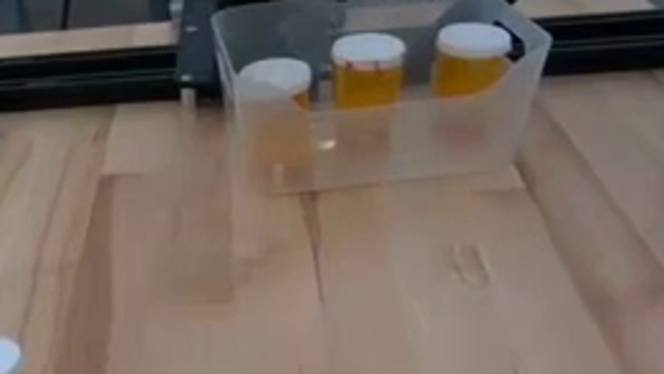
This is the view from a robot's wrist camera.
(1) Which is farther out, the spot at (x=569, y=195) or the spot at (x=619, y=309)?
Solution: the spot at (x=569, y=195)
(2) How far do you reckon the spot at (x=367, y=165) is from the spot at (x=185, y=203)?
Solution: 11.9 centimetres
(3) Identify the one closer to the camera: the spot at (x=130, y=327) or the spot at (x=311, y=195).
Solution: the spot at (x=130, y=327)
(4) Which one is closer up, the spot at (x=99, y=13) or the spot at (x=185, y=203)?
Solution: the spot at (x=185, y=203)
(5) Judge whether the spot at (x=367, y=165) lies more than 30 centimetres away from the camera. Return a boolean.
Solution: true
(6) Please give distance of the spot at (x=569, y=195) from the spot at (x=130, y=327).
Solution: 28.5 centimetres
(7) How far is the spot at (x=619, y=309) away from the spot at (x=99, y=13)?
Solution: 299.7 centimetres
